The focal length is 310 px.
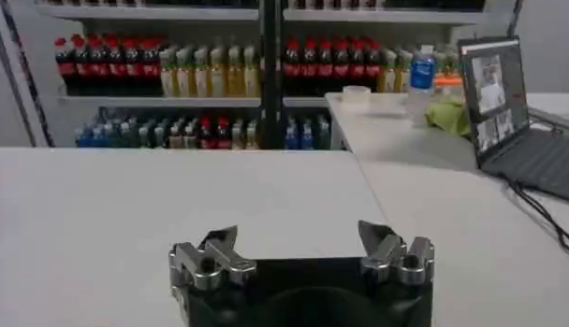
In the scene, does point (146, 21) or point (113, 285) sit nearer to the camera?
point (113, 285)

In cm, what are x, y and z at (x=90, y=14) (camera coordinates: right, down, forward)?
(-78.7, -60.4, 126.8)

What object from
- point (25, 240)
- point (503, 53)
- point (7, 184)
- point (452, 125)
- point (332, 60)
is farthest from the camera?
point (332, 60)

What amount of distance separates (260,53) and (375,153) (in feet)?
2.69

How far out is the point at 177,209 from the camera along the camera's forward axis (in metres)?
0.48

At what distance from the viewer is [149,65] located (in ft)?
4.45

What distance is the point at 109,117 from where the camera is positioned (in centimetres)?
163.4

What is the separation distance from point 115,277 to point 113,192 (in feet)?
0.68

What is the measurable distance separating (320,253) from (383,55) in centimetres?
121.7

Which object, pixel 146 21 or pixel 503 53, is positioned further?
pixel 146 21

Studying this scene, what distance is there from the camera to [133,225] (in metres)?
0.44

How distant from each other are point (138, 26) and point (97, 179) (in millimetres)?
1303

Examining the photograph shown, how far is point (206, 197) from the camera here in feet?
1.67

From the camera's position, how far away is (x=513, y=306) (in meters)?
0.31

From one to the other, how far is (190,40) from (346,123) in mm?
1113

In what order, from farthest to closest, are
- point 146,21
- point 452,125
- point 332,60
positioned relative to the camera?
point 146,21
point 332,60
point 452,125

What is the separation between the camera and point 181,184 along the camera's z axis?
54.7cm

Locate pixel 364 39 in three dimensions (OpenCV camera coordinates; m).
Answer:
(0.384, -0.594, 1.479)

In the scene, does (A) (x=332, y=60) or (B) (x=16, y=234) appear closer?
(B) (x=16, y=234)

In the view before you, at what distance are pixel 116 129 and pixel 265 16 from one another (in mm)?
876

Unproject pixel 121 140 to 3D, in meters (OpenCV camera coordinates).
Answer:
(-0.767, -0.107, 1.469)

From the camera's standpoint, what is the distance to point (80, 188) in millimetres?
534

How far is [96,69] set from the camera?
135.1 cm
